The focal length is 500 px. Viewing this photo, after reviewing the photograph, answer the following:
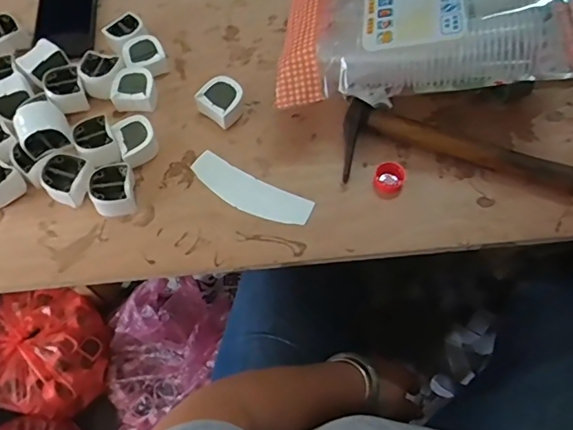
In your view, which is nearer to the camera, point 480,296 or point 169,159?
point 169,159

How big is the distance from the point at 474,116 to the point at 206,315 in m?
0.685

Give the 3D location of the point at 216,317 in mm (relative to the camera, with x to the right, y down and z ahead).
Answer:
(-146, 214, 1049)

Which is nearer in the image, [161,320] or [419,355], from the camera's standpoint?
[161,320]

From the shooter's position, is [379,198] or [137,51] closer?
[379,198]

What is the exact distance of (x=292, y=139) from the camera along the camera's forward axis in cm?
55.8

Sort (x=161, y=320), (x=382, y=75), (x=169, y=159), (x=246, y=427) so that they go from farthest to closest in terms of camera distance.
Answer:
1. (x=161, y=320)
2. (x=169, y=159)
3. (x=382, y=75)
4. (x=246, y=427)

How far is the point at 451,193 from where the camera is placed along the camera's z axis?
0.518 metres

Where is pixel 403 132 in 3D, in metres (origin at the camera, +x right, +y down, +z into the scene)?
(0.123, -0.087, 0.537)

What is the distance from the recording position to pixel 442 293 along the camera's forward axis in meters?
1.159

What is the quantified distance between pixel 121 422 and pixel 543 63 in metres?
1.048

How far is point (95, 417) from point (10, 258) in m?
0.752

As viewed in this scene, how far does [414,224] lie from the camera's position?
509 millimetres

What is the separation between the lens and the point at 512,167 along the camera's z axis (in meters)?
0.513

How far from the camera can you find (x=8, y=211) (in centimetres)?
54.0

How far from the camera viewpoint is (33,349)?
3.440 feet

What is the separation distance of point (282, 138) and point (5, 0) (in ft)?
1.521

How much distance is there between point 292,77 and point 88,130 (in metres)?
0.229

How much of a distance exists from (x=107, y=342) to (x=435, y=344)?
2.425 feet

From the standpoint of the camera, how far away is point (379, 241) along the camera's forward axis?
0.503 metres

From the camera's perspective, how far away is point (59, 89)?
57.0 cm

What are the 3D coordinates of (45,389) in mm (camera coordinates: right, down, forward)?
(-493, 358, 1017)

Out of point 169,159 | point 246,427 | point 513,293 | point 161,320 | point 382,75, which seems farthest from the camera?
point 513,293
